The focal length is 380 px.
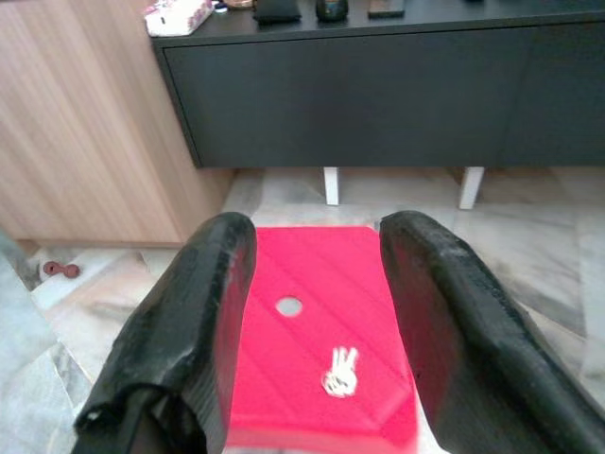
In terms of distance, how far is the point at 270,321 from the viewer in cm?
42.8

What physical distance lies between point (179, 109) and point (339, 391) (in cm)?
80.5

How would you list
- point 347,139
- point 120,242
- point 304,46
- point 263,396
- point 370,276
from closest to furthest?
point 263,396, point 370,276, point 304,46, point 347,139, point 120,242

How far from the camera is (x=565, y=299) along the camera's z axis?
2.963 feet

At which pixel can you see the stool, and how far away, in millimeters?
(303, 260), 489 millimeters

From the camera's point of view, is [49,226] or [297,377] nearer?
[297,377]

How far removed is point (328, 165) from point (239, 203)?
0.402 metres

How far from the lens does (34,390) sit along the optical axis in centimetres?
87.5

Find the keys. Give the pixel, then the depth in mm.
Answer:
(340, 372), 371 mm

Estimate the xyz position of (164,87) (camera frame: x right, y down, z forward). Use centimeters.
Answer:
(-32.3, -32.4, 90.6)

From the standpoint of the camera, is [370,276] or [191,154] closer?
[370,276]

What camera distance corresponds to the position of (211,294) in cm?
6.2

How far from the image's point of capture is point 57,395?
0.858 meters

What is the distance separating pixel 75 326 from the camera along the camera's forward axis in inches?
38.84

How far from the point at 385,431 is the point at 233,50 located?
30.76 inches

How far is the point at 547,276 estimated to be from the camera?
3.119 ft

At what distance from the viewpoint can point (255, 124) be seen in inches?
37.21

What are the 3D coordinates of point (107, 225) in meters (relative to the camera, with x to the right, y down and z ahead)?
(-0.524, 0.008, 1.032)

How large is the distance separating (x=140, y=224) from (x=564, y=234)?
116.4 cm
